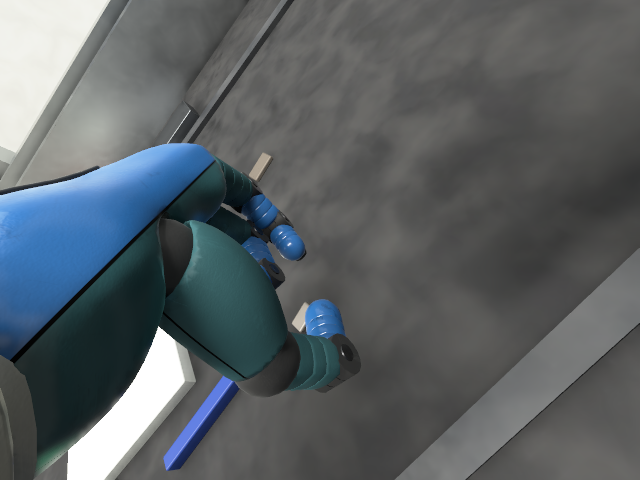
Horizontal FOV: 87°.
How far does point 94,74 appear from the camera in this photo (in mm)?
567

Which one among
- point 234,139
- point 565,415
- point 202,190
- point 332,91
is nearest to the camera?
point 202,190

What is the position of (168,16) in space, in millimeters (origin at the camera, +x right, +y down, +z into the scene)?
(-257, -380, 571)

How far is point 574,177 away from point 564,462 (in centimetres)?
14.5

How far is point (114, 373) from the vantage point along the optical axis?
0.061 m

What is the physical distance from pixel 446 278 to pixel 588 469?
4.23 inches

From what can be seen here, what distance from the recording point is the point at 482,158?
0.228m

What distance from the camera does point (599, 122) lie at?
7.54 inches

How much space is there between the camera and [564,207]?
18.7cm

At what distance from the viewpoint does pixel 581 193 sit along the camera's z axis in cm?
18.5

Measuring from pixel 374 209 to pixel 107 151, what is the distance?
599 mm

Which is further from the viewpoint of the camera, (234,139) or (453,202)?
(234,139)

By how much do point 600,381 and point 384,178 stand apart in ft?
0.598

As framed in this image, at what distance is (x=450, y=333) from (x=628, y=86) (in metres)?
0.172

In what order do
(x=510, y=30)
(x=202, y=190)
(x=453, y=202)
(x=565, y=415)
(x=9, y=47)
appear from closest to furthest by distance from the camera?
(x=202, y=190) → (x=565, y=415) → (x=453, y=202) → (x=510, y=30) → (x=9, y=47)

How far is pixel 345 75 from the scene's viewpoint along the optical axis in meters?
0.355

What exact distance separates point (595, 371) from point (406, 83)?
249mm

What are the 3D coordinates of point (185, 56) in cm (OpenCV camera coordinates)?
(-24.6, -33.6, 61.5)

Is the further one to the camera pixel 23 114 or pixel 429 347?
pixel 23 114

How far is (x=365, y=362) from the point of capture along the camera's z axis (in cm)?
22.7

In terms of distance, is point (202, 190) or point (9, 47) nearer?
point (202, 190)

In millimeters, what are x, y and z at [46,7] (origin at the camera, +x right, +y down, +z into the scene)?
(-2681, -2279, 3297)

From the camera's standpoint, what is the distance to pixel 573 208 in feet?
0.605
